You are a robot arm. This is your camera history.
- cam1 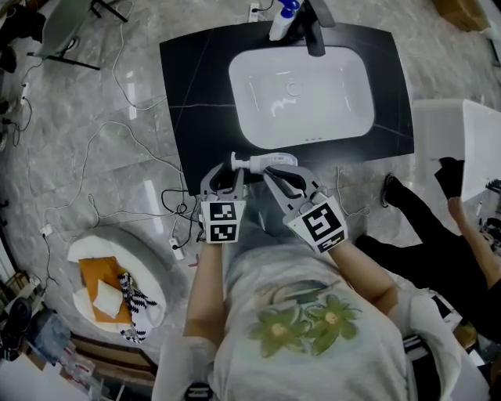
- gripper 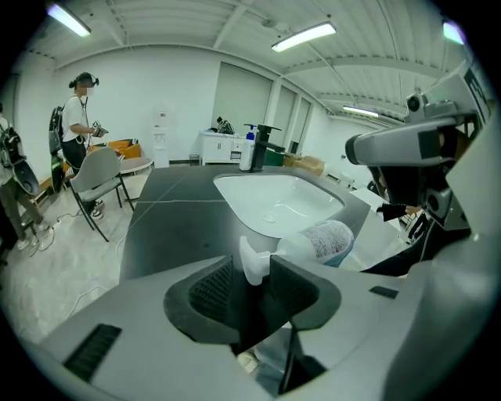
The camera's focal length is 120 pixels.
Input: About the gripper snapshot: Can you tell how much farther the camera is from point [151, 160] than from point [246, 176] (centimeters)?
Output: 83.3 cm.
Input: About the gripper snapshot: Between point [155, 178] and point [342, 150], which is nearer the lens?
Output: Point [155, 178].
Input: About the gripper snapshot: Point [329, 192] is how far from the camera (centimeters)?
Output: 48.5 cm.
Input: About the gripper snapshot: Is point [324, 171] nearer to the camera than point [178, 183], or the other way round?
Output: Point [178, 183].
